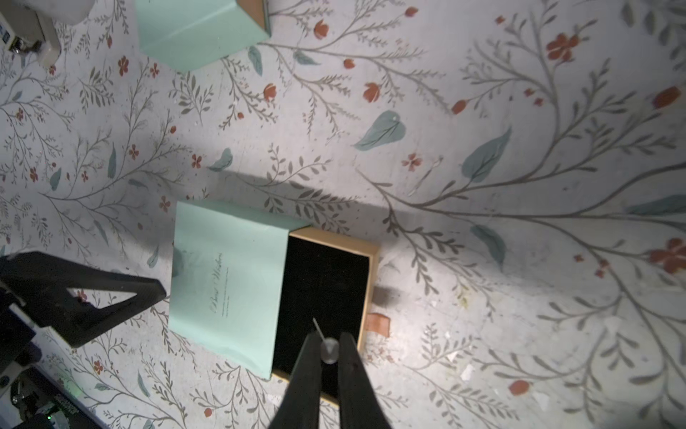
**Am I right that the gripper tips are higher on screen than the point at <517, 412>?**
yes

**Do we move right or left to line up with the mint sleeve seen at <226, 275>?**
left

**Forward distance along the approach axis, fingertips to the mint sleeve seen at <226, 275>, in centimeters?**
5.9 centimeters

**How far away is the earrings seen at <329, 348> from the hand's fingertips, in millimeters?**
13 millimeters

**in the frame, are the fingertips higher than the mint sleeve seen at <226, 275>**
no

